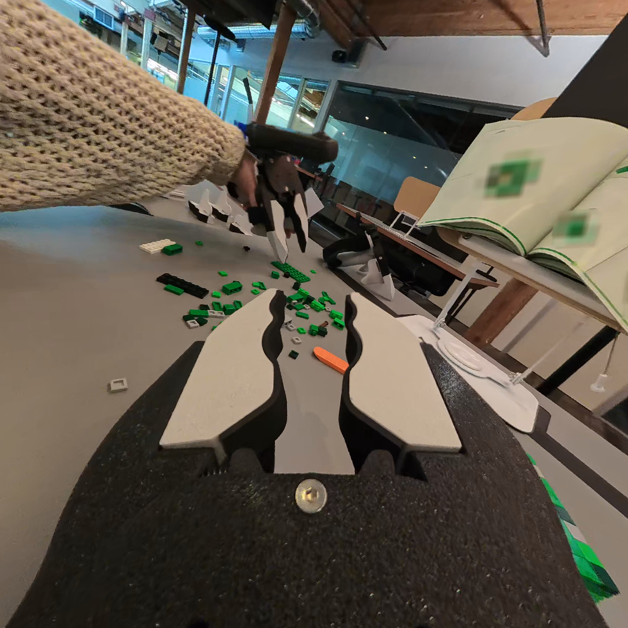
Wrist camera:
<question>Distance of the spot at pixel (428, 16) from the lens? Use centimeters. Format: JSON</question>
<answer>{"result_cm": 366.8}</answer>
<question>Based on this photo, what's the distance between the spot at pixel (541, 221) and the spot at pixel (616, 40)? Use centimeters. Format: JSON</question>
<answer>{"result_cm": 26.9}</answer>
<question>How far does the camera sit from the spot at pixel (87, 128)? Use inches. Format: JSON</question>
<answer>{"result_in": 9.2}</answer>
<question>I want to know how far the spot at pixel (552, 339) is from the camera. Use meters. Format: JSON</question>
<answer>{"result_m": 2.954}</answer>
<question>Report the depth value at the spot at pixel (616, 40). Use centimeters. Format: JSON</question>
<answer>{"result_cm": 34.1}</answer>
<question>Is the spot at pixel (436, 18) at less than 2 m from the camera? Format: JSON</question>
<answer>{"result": false}</answer>
